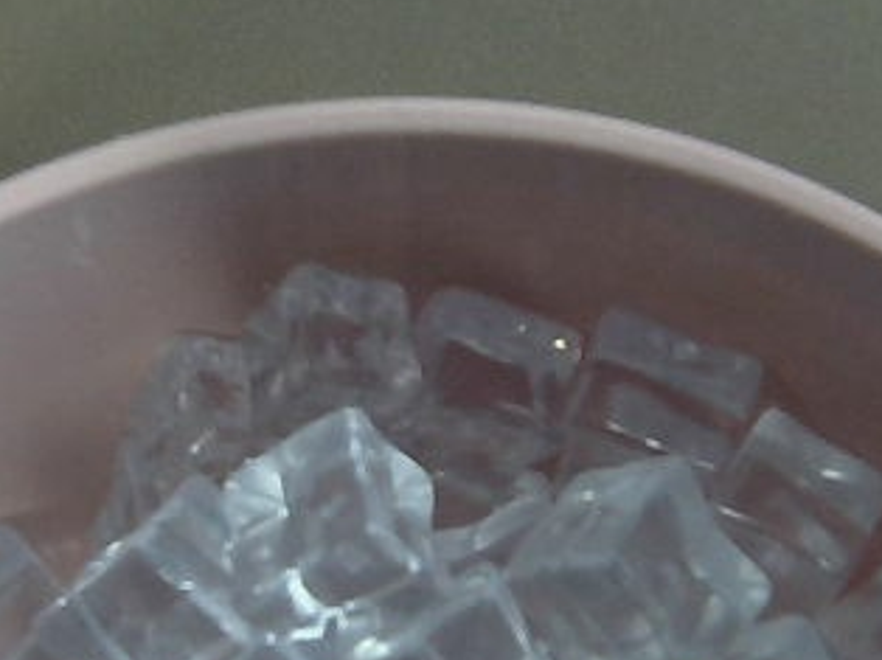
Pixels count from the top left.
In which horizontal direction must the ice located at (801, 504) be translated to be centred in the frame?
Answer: Left
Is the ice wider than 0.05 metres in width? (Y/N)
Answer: N
